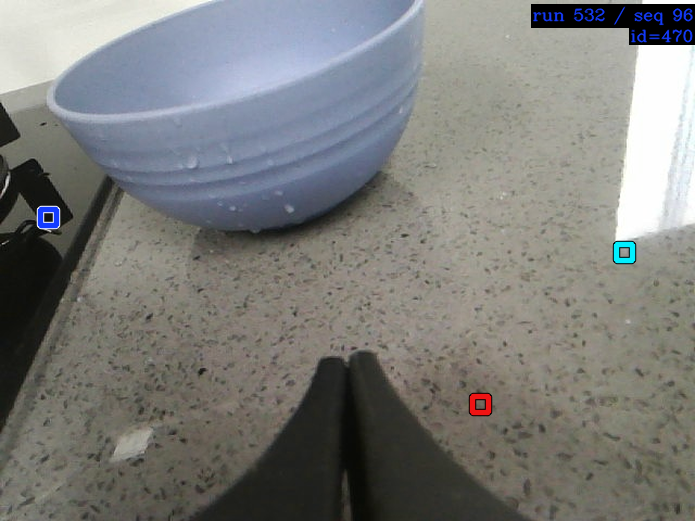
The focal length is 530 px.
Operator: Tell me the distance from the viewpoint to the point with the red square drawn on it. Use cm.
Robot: 14.3 cm.
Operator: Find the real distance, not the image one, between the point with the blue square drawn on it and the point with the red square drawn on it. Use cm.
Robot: 23.9 cm.
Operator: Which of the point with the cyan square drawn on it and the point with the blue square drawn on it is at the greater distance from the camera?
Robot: The point with the blue square drawn on it.
